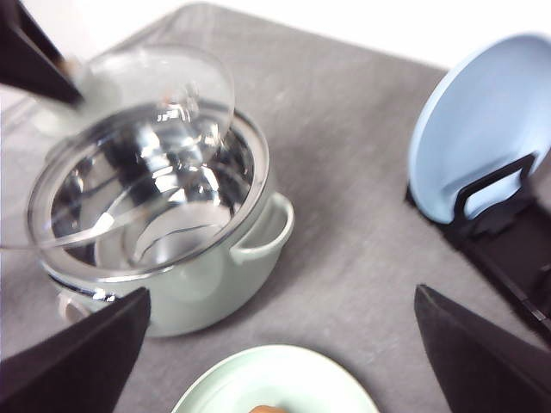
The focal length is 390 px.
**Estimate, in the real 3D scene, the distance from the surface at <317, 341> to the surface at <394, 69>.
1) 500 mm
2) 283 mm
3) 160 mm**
1

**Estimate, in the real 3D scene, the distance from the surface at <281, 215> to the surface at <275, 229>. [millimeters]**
15 mm.

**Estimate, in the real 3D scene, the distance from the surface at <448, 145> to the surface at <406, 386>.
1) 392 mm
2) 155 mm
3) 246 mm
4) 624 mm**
3

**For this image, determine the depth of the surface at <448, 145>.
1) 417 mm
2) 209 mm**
1

